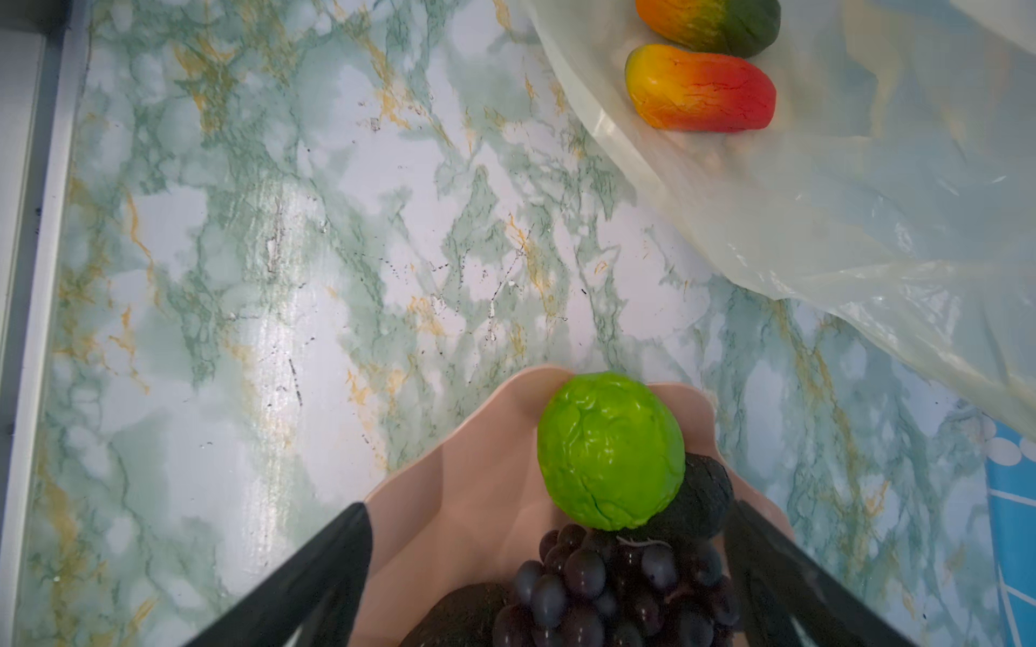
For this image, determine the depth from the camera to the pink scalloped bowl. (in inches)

8.7

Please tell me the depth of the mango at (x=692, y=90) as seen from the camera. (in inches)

10.1

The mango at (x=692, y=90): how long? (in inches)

4.6

